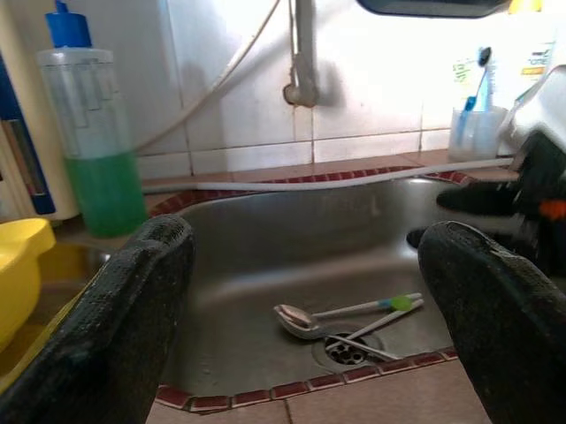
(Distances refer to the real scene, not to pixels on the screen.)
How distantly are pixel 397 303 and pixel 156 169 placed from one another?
1.270 feet

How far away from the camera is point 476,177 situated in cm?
48.3

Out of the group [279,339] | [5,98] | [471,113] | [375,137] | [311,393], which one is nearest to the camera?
[311,393]

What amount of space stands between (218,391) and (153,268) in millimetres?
344

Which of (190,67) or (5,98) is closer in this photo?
(5,98)

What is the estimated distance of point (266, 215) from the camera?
48.5cm

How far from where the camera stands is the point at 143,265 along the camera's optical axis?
0.07m

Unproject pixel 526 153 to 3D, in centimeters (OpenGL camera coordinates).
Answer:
(14.3, 3.6, -20.8)

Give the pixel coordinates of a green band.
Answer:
(404, 303)

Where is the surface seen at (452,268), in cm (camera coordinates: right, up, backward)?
(4.1, -1.3, -8.6)

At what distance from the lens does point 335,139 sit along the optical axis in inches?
22.52

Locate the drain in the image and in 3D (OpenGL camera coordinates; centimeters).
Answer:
(344, 351), at (6.9, -16.2, -41.6)

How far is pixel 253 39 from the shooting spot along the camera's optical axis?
44.8 cm

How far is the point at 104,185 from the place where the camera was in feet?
1.08

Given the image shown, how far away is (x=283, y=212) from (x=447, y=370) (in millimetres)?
327

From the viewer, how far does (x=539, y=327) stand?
60 millimetres

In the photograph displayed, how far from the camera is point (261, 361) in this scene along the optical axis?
40.4 centimetres

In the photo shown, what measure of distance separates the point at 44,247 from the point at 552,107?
0.31 m

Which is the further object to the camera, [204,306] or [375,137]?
[375,137]
